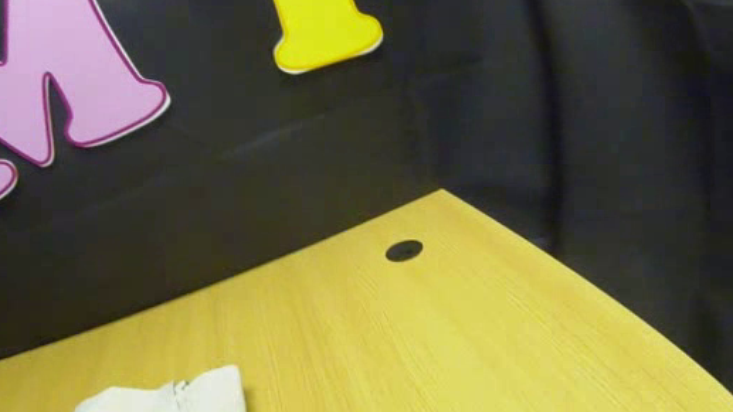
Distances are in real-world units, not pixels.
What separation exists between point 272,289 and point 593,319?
0.492 metres

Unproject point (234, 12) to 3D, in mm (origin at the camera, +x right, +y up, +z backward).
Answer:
(-170, 325, -590)

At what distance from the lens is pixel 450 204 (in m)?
0.840

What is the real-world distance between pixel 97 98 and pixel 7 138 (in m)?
0.151

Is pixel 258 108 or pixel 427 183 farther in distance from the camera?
pixel 427 183

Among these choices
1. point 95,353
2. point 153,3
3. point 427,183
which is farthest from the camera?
point 427,183

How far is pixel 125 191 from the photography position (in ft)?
2.002

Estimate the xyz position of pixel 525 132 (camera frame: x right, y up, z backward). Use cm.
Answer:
(31.0, 15.5, -82.1)

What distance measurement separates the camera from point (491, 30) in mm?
779

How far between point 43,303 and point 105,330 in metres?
0.137

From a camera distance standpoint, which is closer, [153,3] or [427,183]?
[153,3]

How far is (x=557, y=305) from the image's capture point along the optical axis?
19.69 inches

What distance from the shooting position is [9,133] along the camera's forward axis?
1.603 feet

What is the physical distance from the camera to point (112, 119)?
561mm

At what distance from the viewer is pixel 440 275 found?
0.636 meters

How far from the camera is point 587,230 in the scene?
836 millimetres

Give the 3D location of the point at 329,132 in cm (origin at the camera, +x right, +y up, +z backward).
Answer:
(-5.6, 13.5, -73.2)

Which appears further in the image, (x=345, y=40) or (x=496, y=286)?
(x=345, y=40)

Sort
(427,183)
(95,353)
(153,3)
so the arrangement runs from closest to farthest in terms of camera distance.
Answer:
(153,3) → (95,353) → (427,183)

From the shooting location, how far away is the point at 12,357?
2.197ft

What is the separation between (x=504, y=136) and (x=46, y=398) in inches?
37.82

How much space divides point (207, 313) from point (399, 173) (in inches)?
17.20

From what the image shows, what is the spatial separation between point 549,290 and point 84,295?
2.361 ft
